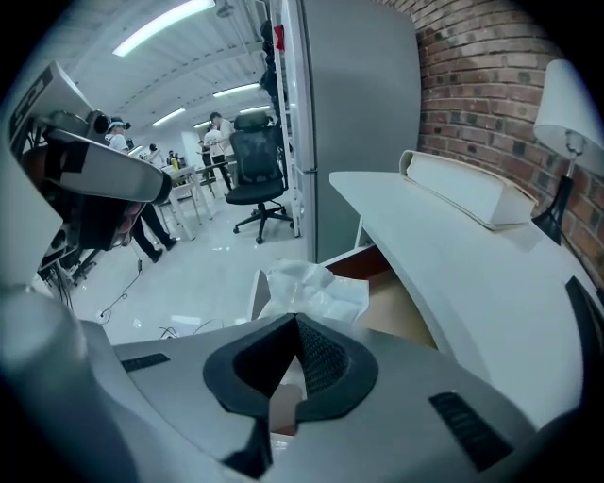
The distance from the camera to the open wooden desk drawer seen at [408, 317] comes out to 0.216 m.
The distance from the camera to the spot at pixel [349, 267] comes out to 0.286 m.
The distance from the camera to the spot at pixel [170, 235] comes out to 1.570 m.
